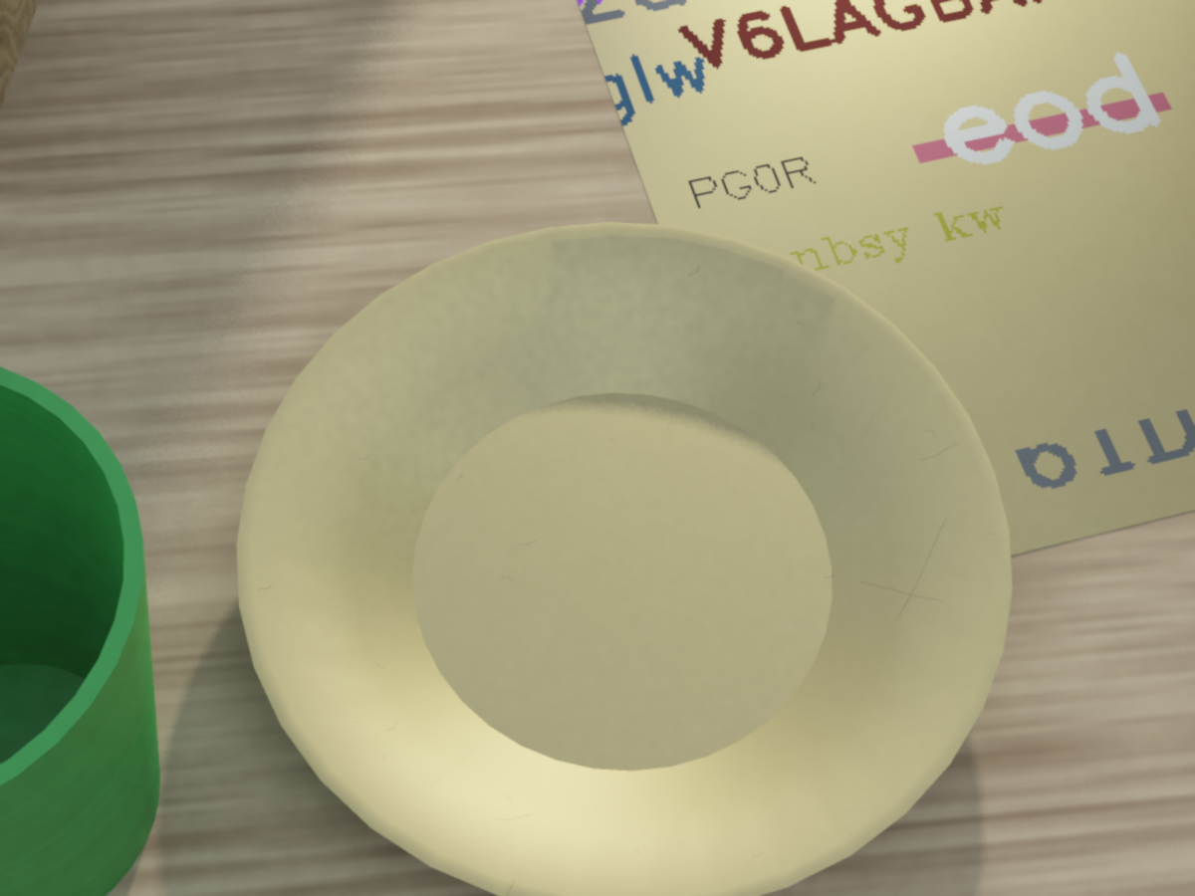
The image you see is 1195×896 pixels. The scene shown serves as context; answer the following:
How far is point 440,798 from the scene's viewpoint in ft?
1.279

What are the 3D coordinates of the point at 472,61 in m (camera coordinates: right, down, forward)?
(-0.030, -0.094, 0.499)

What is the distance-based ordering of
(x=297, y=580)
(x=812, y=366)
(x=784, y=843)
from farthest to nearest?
(x=812, y=366), (x=297, y=580), (x=784, y=843)

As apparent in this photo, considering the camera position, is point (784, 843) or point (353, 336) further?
point (353, 336)

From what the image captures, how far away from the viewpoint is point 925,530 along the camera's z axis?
422mm

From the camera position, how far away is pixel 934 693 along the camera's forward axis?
40.1 centimetres

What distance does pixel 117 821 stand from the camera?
1.202ft

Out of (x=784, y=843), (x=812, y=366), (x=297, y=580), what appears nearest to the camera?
(x=784, y=843)

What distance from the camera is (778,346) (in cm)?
44.5

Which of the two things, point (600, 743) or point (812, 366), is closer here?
point (600, 743)

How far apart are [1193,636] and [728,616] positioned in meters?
0.097

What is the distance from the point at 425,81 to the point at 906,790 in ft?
0.697

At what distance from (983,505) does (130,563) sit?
180 millimetres

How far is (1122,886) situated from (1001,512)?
77mm

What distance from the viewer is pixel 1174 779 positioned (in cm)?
41.2

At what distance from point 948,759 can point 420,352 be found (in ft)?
0.460

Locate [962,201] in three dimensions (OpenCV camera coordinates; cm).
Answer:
(8.6, -5.8, 48.1)

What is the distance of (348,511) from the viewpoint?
0.424 m

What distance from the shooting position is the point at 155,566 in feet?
1.408

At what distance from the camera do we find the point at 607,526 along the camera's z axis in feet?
1.417

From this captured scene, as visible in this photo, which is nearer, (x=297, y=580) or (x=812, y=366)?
(x=297, y=580)

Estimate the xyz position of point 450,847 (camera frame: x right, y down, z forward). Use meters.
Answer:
(-0.027, 0.074, 0.381)

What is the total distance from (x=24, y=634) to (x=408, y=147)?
151 millimetres
